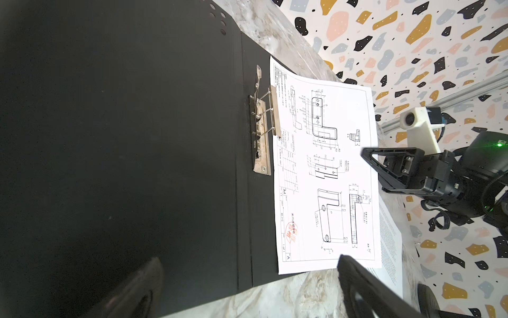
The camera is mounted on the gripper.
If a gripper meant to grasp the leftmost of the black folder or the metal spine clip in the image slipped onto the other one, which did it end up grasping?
The metal spine clip.

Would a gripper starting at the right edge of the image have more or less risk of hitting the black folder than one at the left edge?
Less.

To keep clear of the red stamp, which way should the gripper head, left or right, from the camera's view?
Left.

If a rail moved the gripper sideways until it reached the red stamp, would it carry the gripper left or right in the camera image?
Right.

